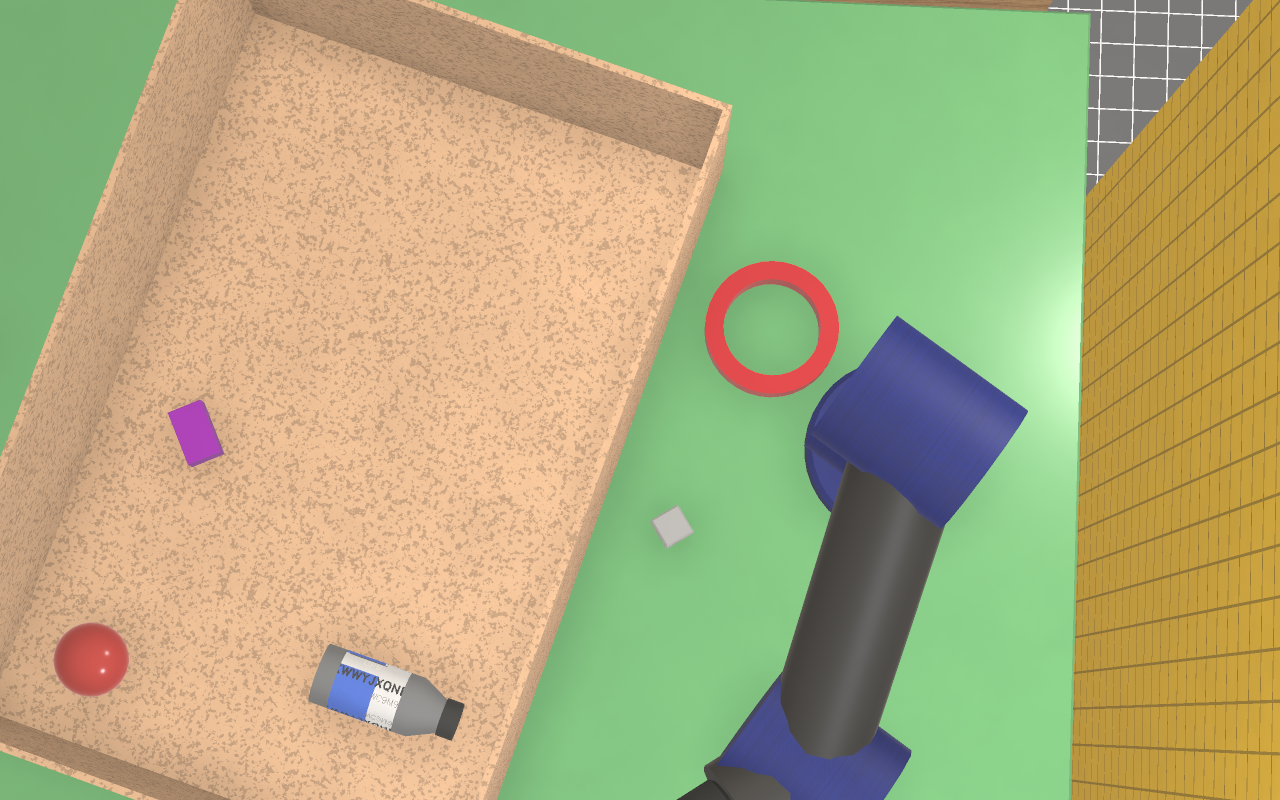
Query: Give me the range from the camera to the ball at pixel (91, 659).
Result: 1.97 m
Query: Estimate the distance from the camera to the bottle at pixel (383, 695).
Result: 1.98 m
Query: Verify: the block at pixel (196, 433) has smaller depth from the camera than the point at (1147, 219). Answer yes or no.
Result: Yes
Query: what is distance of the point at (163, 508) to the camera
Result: 2.04 m
